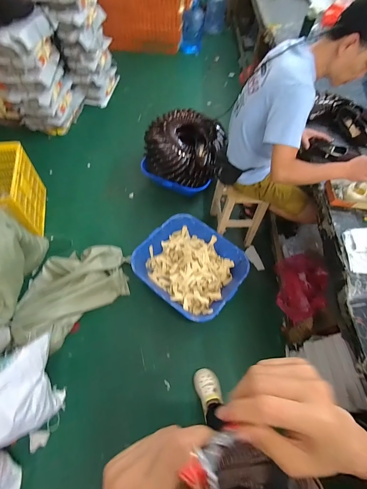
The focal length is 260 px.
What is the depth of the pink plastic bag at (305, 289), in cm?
136.0
